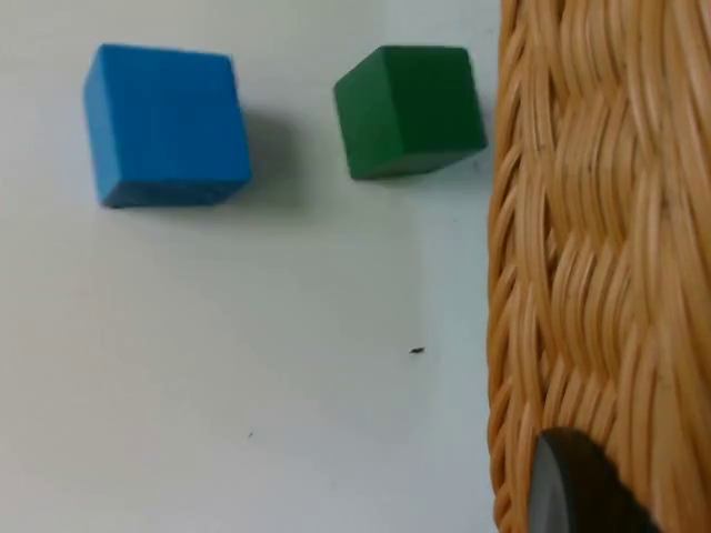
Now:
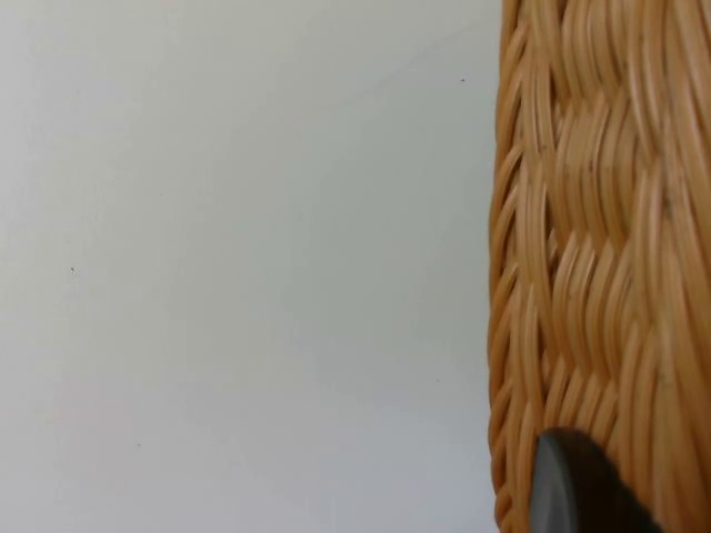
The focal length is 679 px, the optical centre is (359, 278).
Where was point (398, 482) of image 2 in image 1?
out of view
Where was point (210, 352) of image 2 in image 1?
out of view
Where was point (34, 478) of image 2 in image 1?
out of view
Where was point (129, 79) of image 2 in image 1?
out of view
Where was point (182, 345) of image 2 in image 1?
out of view
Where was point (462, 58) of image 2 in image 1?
out of view
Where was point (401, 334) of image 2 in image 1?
out of view
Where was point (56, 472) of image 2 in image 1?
out of view
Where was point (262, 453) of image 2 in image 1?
out of view
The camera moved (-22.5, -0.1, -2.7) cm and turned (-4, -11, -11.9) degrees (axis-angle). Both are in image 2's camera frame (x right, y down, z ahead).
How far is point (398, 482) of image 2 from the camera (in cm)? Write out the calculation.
Match in image 1: out of view, so can't triangulate
Estimated depth ≈ 27.9 cm
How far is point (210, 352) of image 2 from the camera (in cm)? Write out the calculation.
Match in image 1: out of view, so can't triangulate
Estimated depth ≈ 25.5 cm
